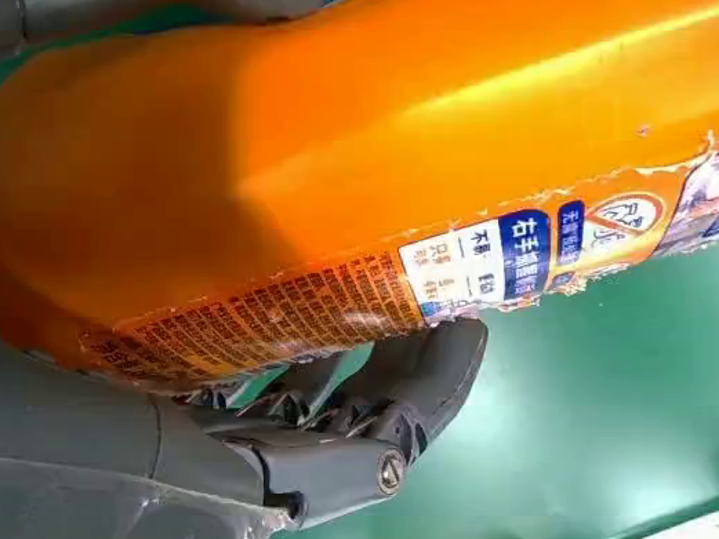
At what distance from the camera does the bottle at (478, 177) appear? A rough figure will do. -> About 0.10 m
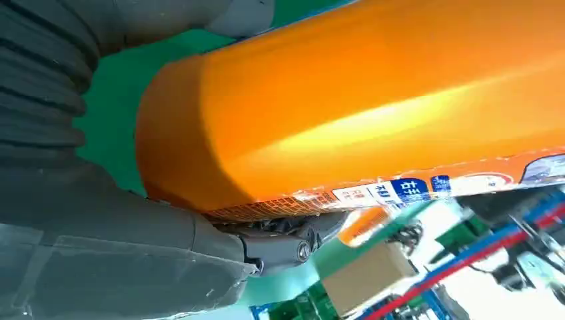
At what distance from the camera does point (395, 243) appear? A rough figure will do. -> About 0.84 m
